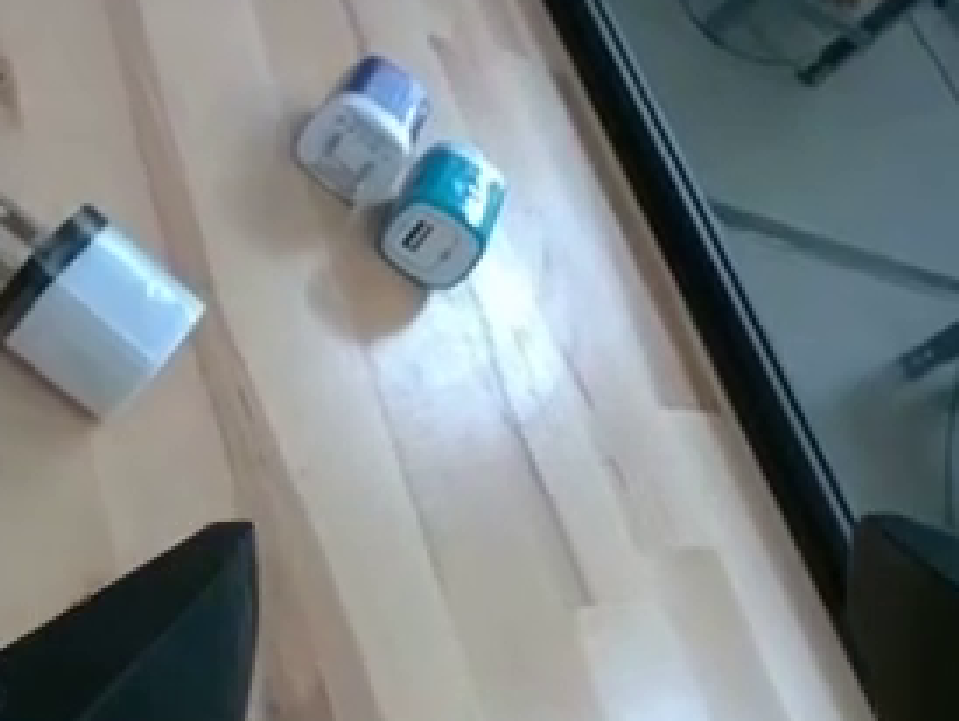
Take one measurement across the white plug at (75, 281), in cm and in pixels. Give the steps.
True size ~ 3.3 cm
Edge pixels: (20, 356), (114, 230)
Size in pixels = sqrt((114 - 20)**2 + (356 - 230)**2) = 157 px
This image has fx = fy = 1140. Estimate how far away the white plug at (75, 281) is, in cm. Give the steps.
Depth = focal length * true size / size in pixels = 1140 * 3.3 / 157 = 24.0 cm
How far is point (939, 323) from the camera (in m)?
3.31
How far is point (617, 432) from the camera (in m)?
0.39
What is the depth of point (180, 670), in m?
0.08
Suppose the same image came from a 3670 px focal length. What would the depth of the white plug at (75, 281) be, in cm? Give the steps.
Depth = focal length * true size / size in pixels = 3670 * 3.3 / 157 = 77.1 cm
